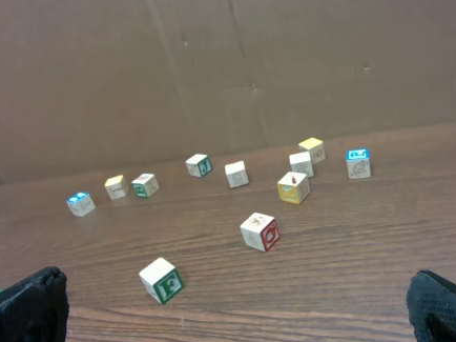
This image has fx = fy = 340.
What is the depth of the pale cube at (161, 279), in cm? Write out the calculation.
Physical span ≈ 4.1 cm
Edge pixels: (149, 265), (174, 294)
Span in pixels = sqrt((174 - 149)^2 + (294 - 265)^2) = 38 px
Depth = focal length * physical span / span in pixels = 340 * 4.1 / 38 = 36.7 cm
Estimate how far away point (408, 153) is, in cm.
50.0
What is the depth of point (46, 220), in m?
0.61
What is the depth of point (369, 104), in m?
0.57
